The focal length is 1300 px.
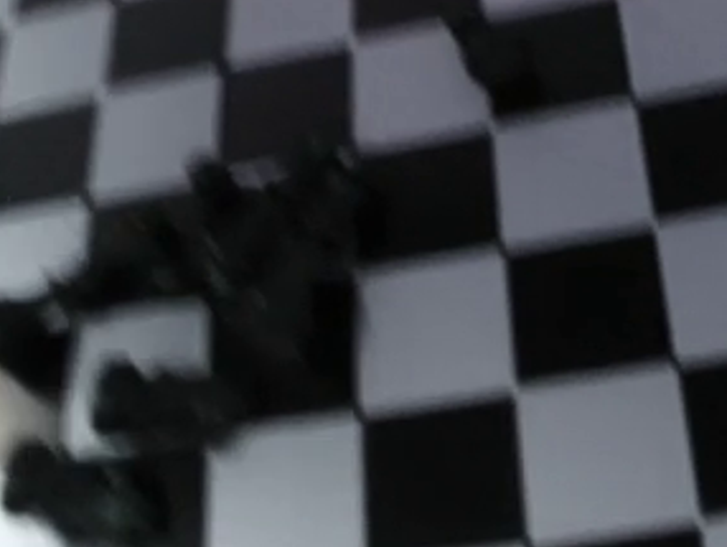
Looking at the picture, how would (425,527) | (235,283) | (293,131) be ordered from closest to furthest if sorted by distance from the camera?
(425,527) < (235,283) < (293,131)

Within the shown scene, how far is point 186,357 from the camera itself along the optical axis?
0.905 ft

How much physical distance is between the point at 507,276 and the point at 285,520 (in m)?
0.066

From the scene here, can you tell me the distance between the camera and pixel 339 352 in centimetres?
26.6

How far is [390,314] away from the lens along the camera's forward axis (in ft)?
0.874

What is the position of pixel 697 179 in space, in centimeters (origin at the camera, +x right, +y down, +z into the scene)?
(6.8, -1.9, 25.9)

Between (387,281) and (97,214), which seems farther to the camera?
(97,214)

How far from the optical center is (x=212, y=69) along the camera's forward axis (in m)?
0.312

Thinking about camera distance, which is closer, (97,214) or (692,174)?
(692,174)

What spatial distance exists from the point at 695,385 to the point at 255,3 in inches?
5.85

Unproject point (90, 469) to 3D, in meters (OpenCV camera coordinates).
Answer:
(-0.056, 0.040, 0.264)

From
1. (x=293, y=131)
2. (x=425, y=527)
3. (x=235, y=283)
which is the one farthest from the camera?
(x=293, y=131)

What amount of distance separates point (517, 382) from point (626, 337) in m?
0.023

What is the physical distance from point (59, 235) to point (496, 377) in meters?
0.113

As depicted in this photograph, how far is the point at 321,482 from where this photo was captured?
0.254m

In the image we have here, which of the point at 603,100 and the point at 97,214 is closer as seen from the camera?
the point at 603,100

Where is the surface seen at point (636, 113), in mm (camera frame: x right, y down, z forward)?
(58, -34, 271)

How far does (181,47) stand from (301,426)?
10.9cm

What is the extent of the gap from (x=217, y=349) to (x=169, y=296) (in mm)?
19

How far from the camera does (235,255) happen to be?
266mm

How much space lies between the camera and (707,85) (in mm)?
269

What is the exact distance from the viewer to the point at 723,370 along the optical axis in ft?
0.784

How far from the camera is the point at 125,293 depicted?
0.945 ft
